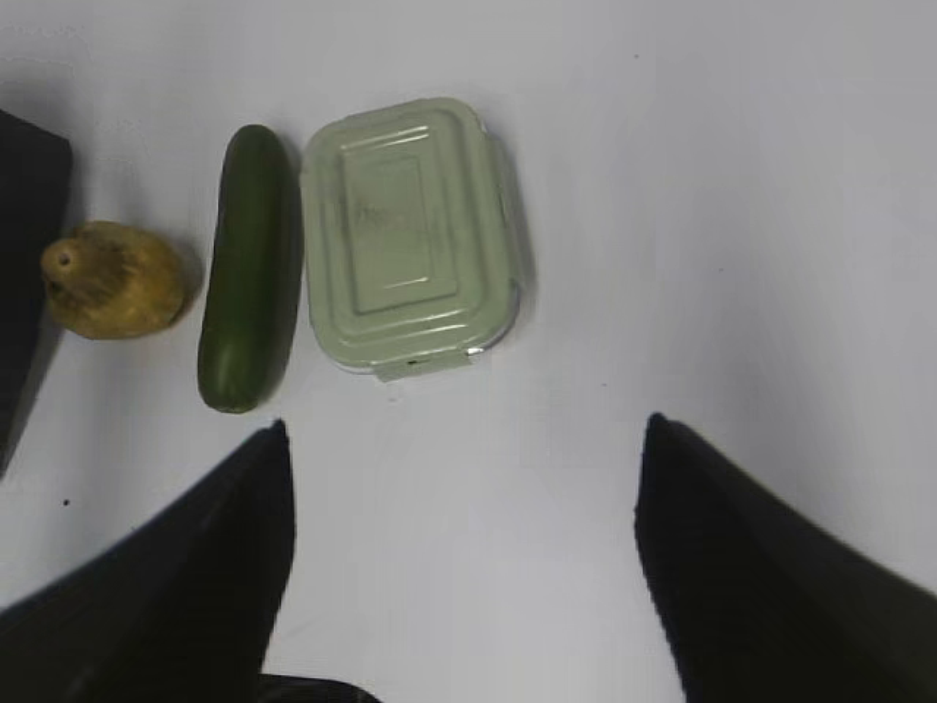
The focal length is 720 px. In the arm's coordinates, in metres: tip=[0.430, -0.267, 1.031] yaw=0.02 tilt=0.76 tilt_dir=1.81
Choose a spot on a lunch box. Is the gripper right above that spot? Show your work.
Lunch box: pixel (410, 235)
Spot straight below the gripper: (558, 526)
Offset right in the picture ≈ -0.061 m
Offset up in the picture ≈ 0.137 m
Picture right, in the arm's axes = (cos(yaw), sin(yaw)) = (cos(0.02), sin(0.02)) = (1.000, 0.020)
Picture up, in the arm's axes = (-sin(yaw), cos(yaw)) = (-0.020, 1.000)
Move = offset right · picture right + offset up · picture up = -0.061 · (1.000, 0.020) + 0.137 · (-0.020, 1.000) = (-0.064, 0.136) m
New position = tip + move = (0.430, -0.267) + (-0.064, 0.136) = (0.366, -0.131) m
Length of the move = √((-0.064)² + 0.136²) = 0.150 m
Lined up (within 0.02 m)? 0.150 ≥ 0.02, so no
